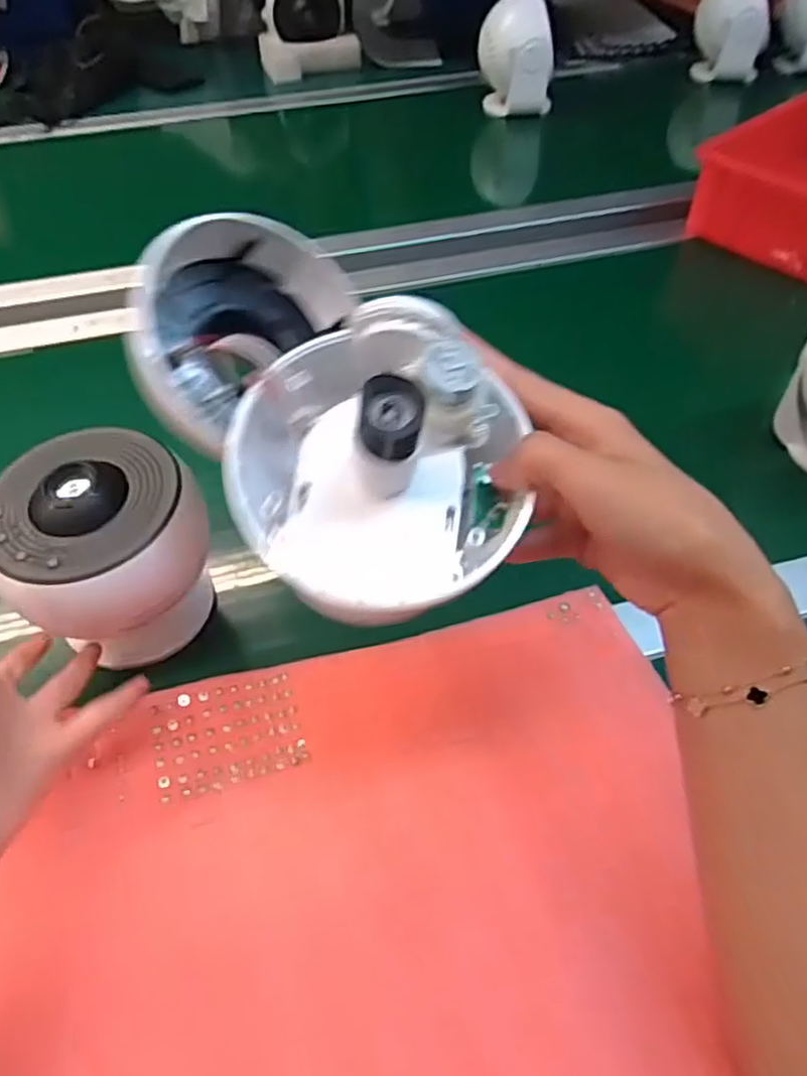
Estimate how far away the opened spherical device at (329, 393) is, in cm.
30.2
